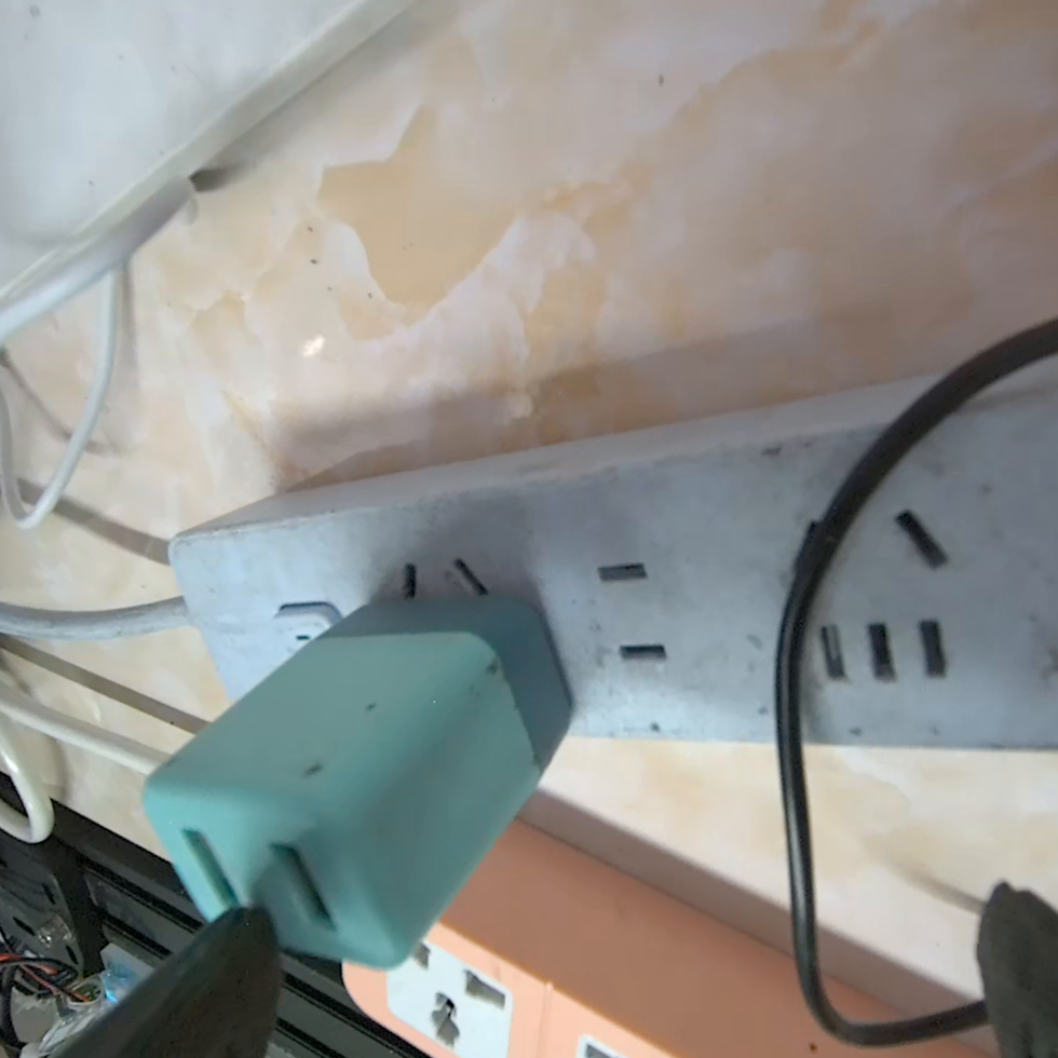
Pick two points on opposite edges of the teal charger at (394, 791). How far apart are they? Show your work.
True size ≈ 4.2 cm
Opposite edges: (285, 663), (468, 877)
Size in pixels = √((468 − 285)² + (877 − 663)²) = 282 px
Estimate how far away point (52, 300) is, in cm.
17.6
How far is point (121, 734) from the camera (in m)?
0.25
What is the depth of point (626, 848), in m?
0.17
